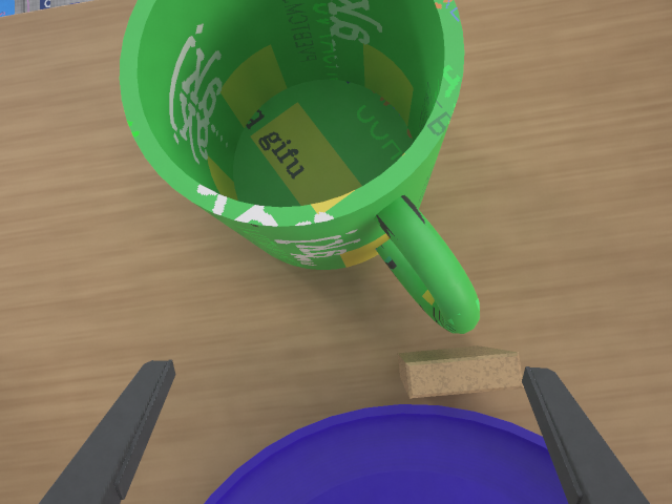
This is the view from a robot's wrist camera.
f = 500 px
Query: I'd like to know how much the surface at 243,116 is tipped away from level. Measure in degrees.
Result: 90
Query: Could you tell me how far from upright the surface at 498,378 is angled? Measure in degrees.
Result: 90
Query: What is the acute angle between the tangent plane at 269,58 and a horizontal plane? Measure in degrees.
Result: 90
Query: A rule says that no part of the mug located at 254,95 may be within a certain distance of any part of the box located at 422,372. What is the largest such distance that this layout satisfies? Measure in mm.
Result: 6
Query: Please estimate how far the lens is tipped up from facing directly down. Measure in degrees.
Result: 10
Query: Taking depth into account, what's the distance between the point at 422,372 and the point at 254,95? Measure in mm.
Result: 120
